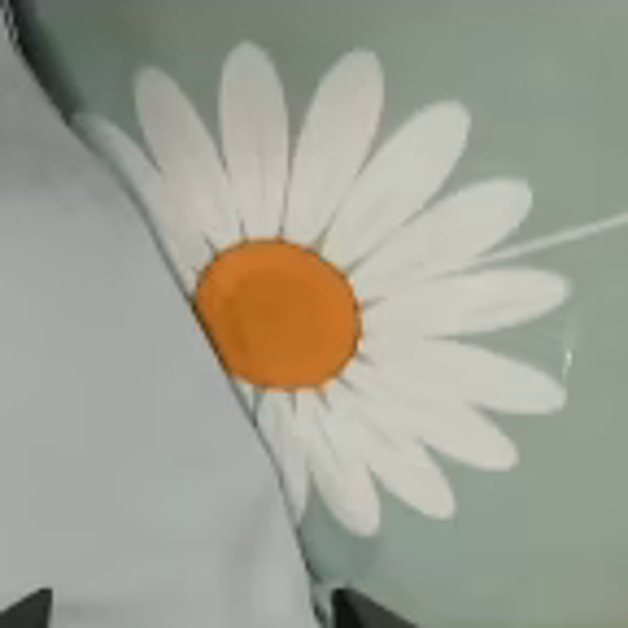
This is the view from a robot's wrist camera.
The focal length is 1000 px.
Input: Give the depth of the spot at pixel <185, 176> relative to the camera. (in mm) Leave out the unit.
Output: 217
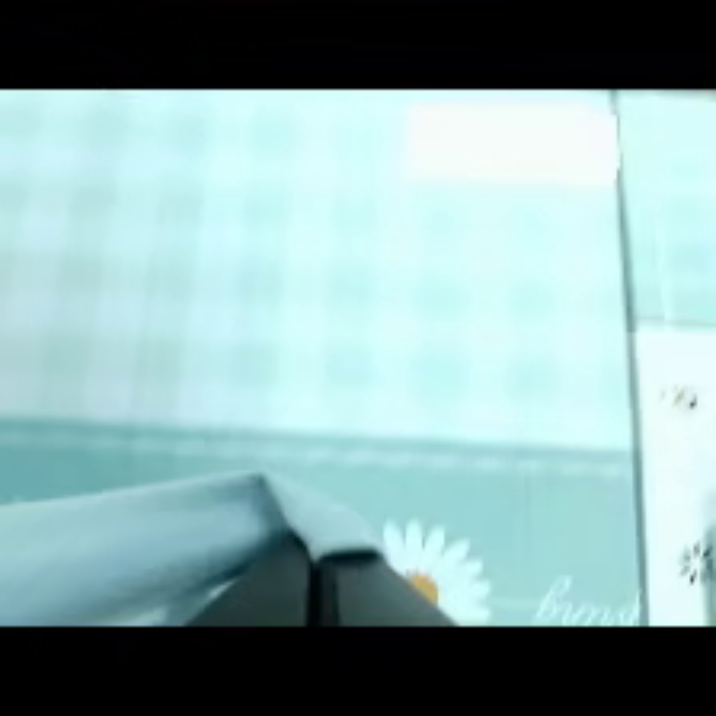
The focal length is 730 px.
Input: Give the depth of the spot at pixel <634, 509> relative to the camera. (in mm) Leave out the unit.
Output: 604
